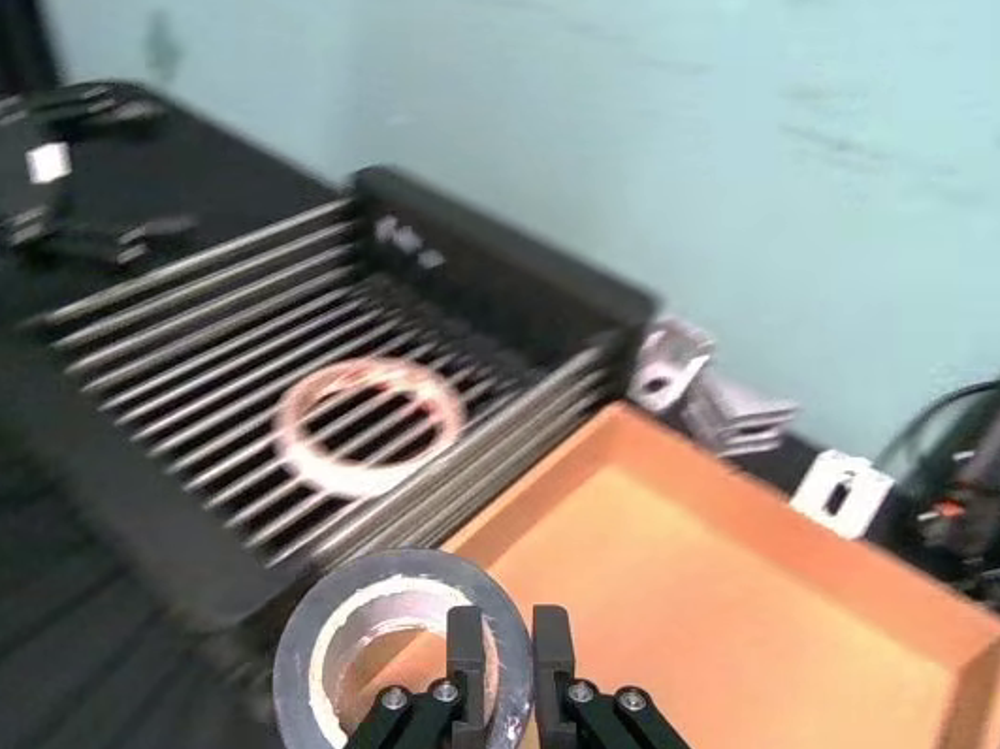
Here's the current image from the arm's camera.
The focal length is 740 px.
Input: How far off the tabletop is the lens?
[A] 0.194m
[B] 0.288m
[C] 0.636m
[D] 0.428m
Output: B
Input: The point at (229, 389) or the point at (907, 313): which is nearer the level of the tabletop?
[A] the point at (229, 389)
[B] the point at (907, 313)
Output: A
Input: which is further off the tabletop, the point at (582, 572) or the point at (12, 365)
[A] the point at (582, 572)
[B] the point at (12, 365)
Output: B
